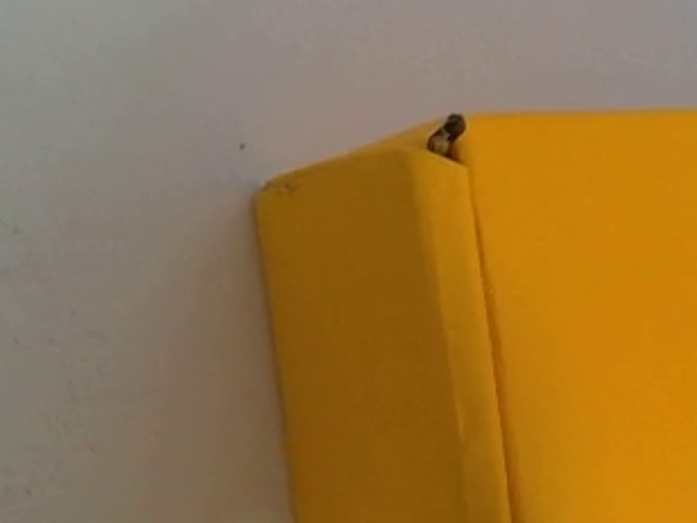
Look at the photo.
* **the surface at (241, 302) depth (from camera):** 11.4 cm
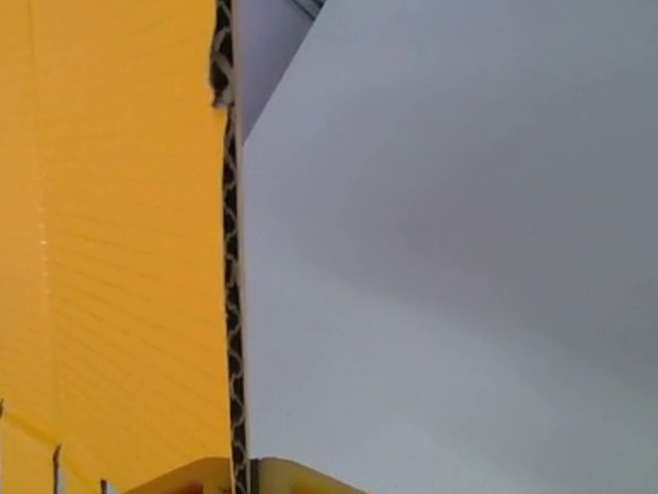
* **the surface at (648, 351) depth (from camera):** 32.7 cm
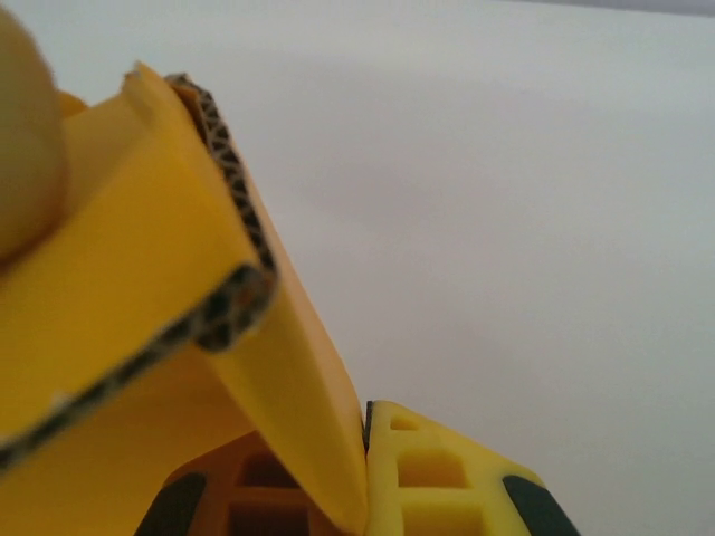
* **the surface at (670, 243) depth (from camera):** 26.0 cm
